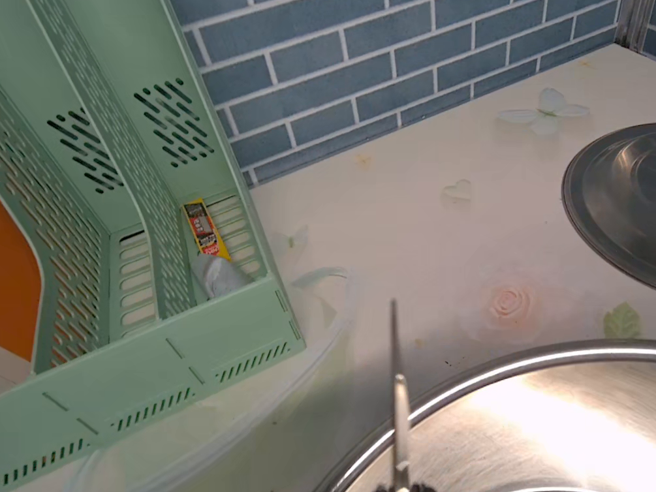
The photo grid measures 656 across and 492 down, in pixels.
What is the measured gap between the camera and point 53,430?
1.137ft

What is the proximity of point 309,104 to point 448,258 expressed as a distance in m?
0.260

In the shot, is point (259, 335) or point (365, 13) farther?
point (365, 13)

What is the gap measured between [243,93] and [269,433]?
345 millimetres

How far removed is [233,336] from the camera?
348mm

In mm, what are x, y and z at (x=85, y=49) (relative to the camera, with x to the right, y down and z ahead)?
(-203, -159, 424)

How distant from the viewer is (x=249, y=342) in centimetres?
35.8

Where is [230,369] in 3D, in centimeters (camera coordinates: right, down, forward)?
(-7.3, 9.2, 36.9)

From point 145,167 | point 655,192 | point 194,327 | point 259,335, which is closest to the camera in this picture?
point 194,327

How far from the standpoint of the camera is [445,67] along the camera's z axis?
579 millimetres

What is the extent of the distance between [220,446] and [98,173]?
1.008 feet

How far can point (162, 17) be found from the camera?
0.433 m

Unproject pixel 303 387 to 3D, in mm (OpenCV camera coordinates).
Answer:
(-16, 107, 362)

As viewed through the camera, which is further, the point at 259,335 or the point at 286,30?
the point at 286,30

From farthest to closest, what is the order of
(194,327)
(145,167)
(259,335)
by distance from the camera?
(145,167), (259,335), (194,327)

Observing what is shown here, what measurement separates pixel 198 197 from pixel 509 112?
406 mm

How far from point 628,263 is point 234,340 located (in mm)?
343

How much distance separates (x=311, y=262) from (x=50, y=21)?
0.268 m

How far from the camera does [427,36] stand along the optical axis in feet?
1.788

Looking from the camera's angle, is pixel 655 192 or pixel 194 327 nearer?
pixel 194 327

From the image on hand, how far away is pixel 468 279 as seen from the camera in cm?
39.3

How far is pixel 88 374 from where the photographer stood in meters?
0.326

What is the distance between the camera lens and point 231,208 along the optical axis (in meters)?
0.538
